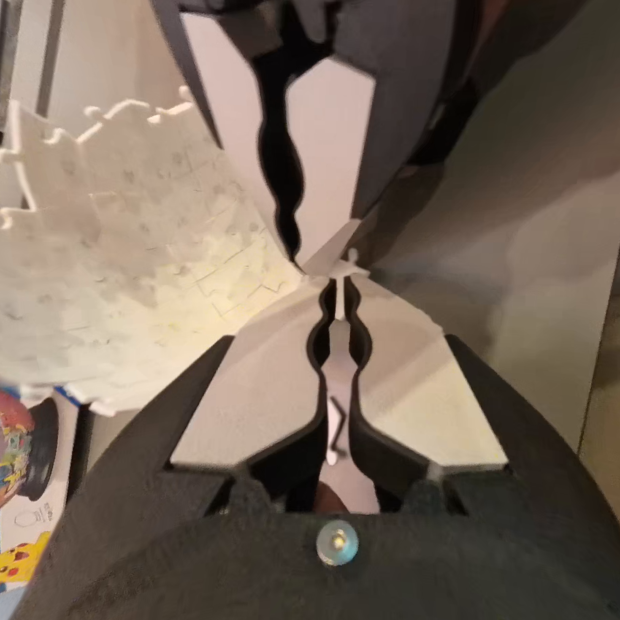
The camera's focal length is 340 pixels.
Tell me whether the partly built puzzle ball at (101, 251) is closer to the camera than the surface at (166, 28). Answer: no
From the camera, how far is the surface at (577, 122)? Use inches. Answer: 4.2 inches
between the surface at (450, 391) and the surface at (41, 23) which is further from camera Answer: the surface at (41, 23)
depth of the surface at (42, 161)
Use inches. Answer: 5.4 inches
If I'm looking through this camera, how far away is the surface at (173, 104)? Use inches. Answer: 10.5 inches
